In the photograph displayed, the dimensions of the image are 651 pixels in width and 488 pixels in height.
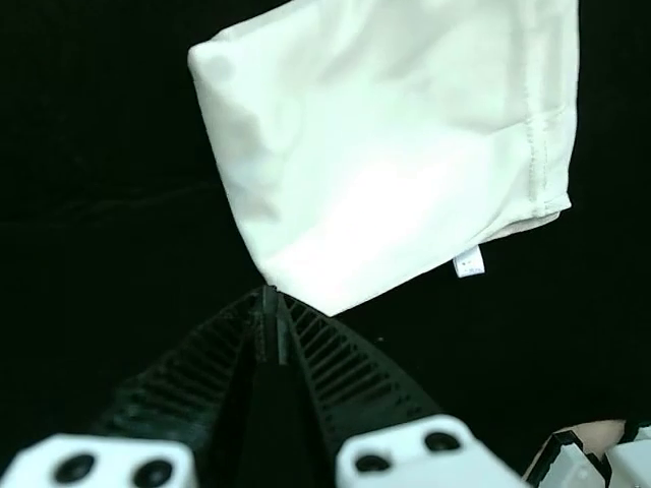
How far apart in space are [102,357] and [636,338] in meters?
0.297

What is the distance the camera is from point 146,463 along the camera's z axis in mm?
72

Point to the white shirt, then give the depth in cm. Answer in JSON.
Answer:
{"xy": [397, 153], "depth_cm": 23.7}

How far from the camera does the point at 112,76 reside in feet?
0.736

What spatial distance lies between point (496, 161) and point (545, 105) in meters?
0.036

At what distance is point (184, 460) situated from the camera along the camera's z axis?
0.072 m

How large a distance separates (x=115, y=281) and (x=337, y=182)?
0.134 m

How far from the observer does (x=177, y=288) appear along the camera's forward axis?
0.836 ft

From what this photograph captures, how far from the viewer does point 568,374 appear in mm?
254

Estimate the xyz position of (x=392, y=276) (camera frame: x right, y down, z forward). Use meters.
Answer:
(0.035, 0.018, 0.238)

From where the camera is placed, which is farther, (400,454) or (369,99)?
(369,99)

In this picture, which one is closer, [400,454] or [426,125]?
[400,454]

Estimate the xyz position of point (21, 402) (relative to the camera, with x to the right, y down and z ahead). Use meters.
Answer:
(-0.176, 0.093, 0.267)

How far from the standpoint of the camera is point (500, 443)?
0.260m

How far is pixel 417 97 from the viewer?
0.762 ft

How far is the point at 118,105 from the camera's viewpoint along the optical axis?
0.229 metres

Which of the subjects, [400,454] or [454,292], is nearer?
[400,454]

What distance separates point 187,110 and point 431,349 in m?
0.182
